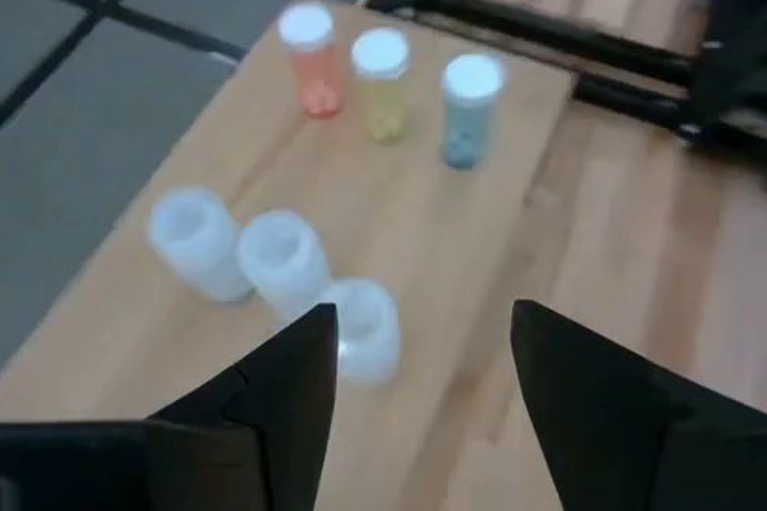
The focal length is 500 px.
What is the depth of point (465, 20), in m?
0.514
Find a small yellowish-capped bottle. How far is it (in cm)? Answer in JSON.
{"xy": [378, 47], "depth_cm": 23.5}
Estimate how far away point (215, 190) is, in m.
0.277
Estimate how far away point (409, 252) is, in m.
0.256
